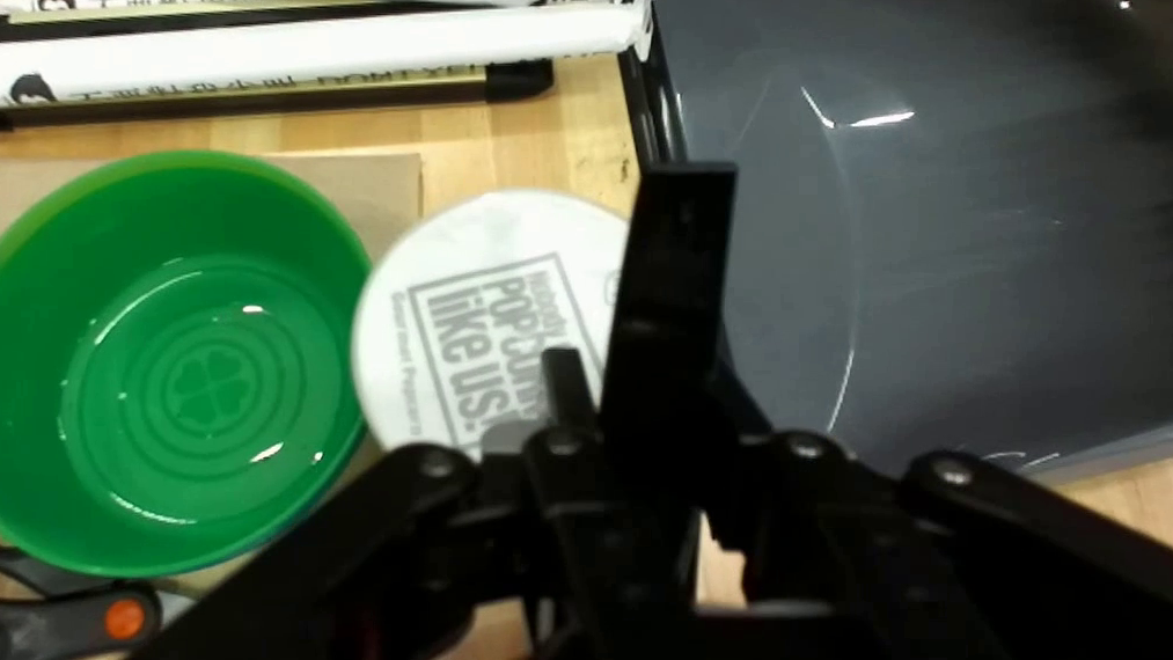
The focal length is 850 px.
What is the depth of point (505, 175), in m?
0.311
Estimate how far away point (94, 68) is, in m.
0.294
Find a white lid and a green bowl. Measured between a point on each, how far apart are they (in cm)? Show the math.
White lid: at (491, 287), depth ≈ 19.7 cm
Green bowl: at (152, 426), depth ≈ 26.6 cm
Difference across the image ≈ 11.3 cm
Depth difference = 26.6 - 19.7 = 6.9 cm
Total distance = sqrt(difference across the image^2 + depth difference^2) = sqrt(11.3^2 + 6.9^2) = 13.2 cm
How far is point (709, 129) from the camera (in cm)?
30.7
